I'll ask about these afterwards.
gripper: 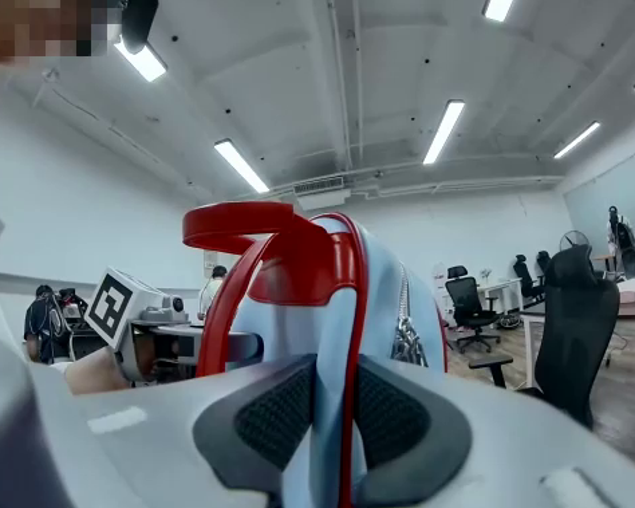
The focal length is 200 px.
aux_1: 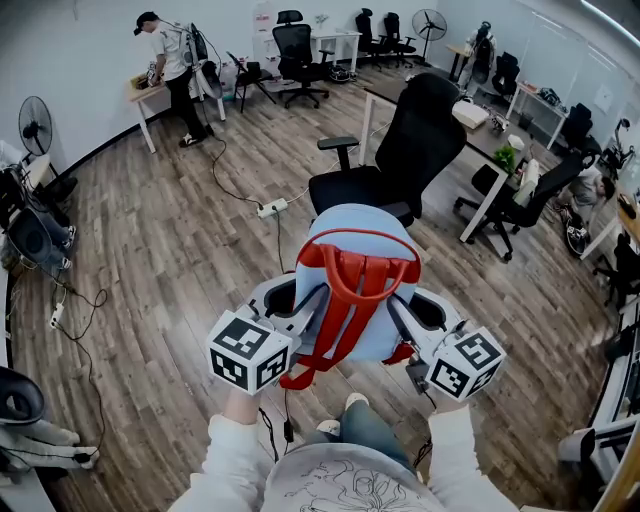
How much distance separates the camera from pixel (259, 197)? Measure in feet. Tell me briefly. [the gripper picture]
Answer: Close to 12.8 ft.
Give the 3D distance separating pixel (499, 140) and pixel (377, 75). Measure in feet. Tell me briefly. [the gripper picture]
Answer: It comes to 11.6 ft.
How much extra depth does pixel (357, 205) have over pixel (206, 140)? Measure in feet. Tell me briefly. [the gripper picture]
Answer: Around 5.8 ft deeper.
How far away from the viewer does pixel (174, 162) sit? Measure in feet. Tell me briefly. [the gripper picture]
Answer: Depth: 8.2 ft.
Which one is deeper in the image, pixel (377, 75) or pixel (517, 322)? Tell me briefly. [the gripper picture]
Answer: Pixel (517, 322), I'd say.
